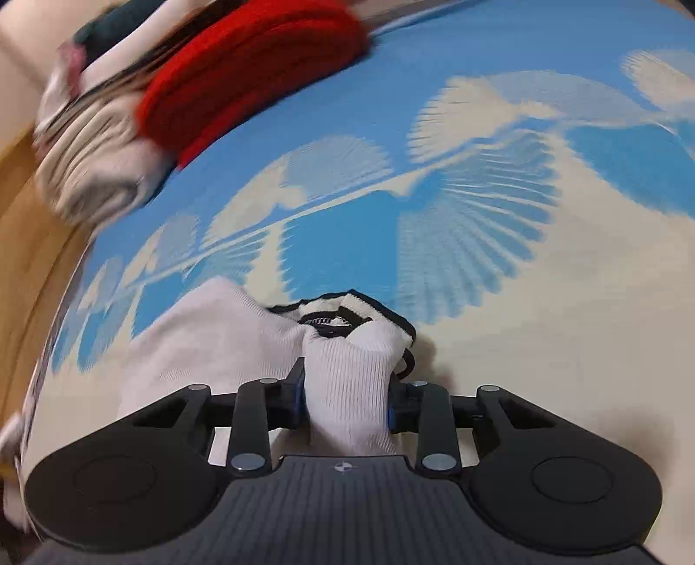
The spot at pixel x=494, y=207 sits 8.6 inches from the camera.
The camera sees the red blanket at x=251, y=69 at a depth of 22.3 inches.
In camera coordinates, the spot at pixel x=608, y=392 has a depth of 4.7 inches.
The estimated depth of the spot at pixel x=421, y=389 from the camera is 3.7 inches.
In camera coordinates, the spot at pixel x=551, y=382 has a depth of 5.6 inches.
